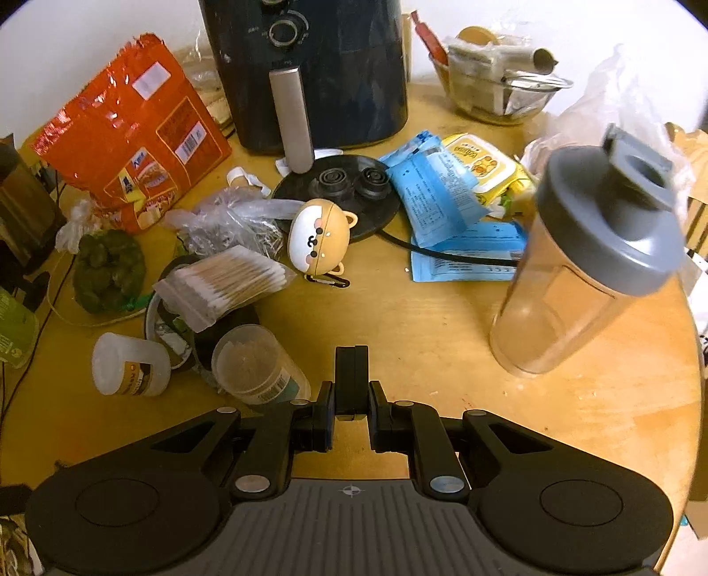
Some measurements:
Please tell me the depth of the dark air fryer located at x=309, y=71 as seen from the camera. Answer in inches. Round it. Approximately 12 in
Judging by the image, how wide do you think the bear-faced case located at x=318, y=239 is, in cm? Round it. Approximately 5 cm
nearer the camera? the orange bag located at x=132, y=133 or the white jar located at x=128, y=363 The white jar
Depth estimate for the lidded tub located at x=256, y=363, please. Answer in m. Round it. Approximately 0.20 m
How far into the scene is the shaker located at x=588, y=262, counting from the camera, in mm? Approximately 116 mm
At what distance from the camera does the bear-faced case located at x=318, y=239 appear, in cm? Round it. Approximately 28 cm
